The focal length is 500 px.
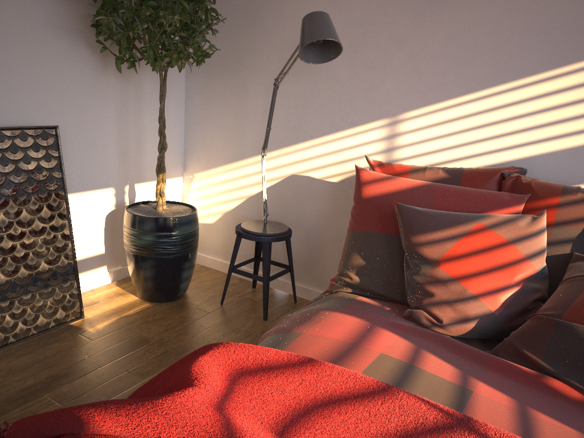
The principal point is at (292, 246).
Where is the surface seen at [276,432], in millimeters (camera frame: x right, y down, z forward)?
(-34, 408, 1108)

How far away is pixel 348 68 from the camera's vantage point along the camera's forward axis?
9.06ft

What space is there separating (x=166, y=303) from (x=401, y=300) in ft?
5.09

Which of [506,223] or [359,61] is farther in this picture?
[359,61]

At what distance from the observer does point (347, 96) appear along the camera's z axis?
9.20 feet

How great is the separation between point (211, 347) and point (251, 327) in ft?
4.23

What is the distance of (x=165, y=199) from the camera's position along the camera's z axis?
2.96m

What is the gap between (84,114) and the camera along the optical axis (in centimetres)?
281

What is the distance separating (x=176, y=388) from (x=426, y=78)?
6.59 ft

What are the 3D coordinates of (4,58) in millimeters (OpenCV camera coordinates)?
(-1360, -890, 2386)

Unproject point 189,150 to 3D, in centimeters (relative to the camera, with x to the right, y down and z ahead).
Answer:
(-71, -67, 351)

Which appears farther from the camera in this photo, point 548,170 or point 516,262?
point 548,170

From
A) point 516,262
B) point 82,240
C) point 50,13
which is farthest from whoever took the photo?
point 82,240

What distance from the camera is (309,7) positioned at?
2.81 m

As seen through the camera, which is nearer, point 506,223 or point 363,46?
point 506,223

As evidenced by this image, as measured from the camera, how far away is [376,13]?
103 inches

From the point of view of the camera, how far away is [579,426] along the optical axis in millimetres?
1314

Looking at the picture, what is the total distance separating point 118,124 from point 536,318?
249 centimetres

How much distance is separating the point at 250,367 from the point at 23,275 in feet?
5.33

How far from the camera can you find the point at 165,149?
2.85 metres

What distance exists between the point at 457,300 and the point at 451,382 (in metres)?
0.42

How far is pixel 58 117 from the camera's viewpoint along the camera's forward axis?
8.81ft

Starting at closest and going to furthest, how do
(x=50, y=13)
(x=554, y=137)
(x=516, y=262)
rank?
(x=516, y=262) < (x=554, y=137) < (x=50, y=13)
